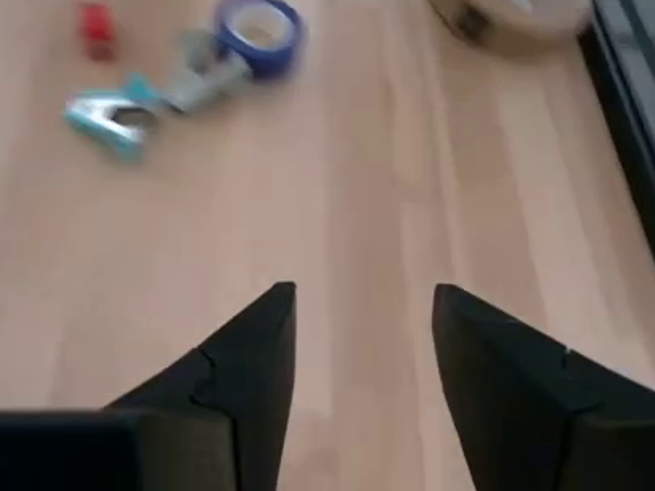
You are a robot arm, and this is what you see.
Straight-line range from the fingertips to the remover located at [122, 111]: 254 mm.
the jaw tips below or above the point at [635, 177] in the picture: Below.
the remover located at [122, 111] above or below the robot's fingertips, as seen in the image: Above.
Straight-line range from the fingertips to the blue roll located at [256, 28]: 293 mm.
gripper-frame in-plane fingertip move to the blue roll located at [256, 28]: Left: 55 mm; up: 52 mm.
